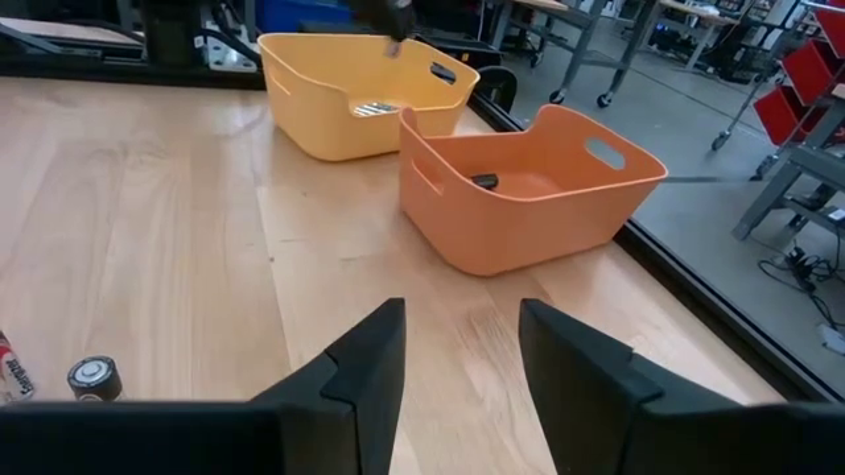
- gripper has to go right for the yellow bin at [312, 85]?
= No
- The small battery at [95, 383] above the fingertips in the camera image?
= No
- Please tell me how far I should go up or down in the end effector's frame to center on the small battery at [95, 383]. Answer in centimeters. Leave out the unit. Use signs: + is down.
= 4.6
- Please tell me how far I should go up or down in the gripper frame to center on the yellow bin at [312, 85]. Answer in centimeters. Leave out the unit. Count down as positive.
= -5.1
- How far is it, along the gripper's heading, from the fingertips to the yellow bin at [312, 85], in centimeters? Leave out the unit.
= 28.1
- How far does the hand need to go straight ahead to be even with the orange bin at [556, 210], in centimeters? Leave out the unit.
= 18.4
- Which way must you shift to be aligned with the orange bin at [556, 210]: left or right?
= right
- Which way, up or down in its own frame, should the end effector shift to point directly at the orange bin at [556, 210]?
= down
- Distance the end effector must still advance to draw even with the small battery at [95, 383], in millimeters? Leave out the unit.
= 29
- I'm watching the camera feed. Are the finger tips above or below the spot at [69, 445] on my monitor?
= Above
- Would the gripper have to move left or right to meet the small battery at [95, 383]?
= left
